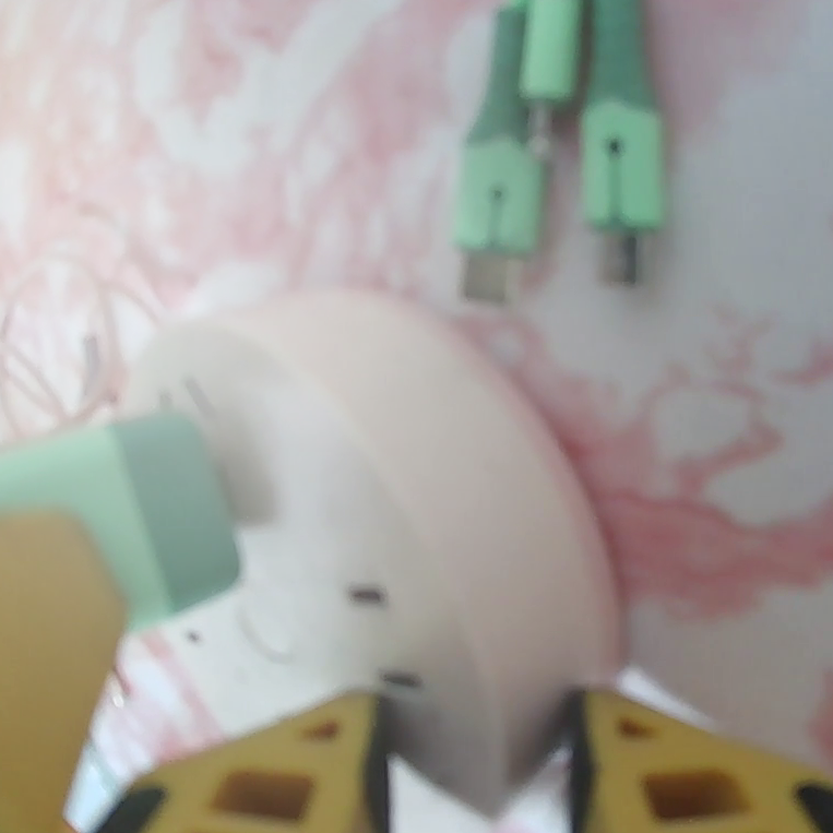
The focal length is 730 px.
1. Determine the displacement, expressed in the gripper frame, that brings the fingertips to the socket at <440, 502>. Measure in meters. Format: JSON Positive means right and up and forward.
{"right_m": -0.007, "up_m": 0.033, "forward_m": 0.010}
